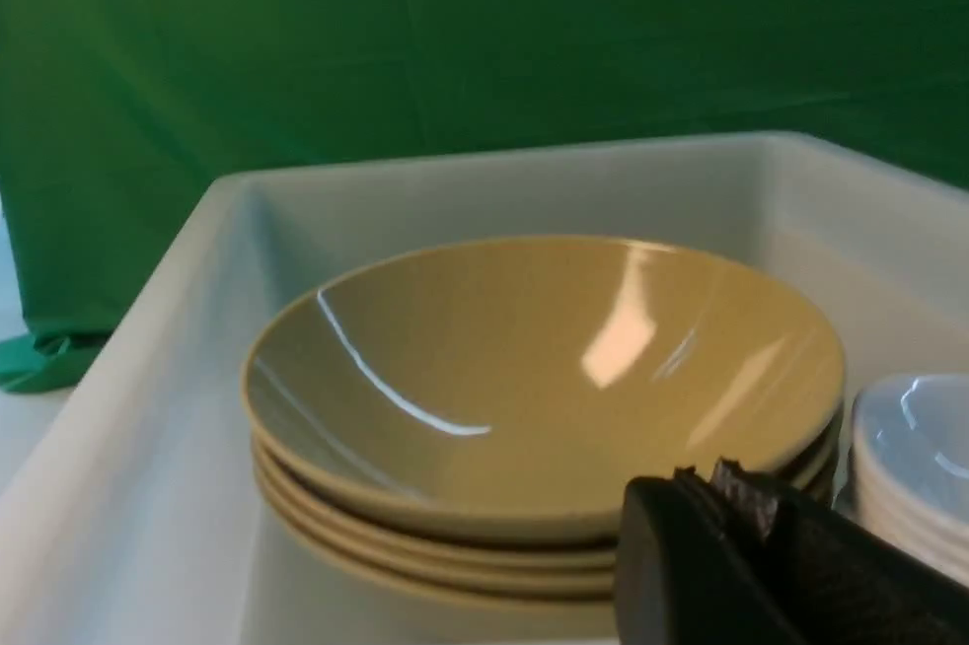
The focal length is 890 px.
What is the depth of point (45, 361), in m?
0.706
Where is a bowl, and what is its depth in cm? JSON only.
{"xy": [547, 383], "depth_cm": 41.7}
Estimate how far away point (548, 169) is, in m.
0.619
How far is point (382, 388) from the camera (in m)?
0.403
